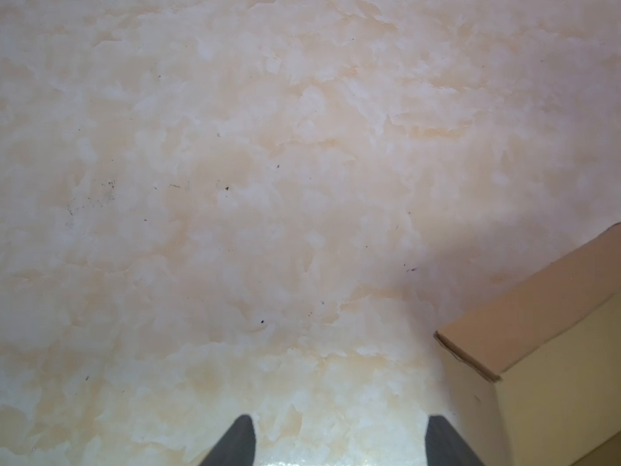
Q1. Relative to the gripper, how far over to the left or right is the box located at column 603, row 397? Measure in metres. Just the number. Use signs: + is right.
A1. 0.196

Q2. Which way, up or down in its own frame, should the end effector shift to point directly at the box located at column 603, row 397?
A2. down

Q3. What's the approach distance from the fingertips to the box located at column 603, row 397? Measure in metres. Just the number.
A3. 0.091

